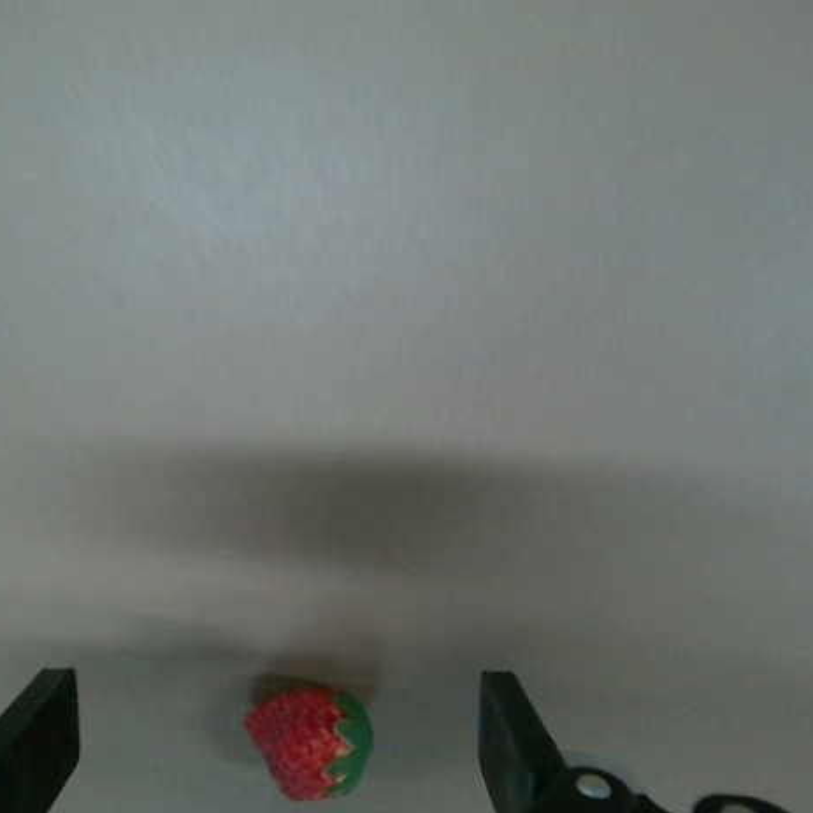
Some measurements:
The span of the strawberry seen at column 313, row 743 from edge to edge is 1.3 inches.
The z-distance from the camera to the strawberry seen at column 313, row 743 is 7.7 inches.
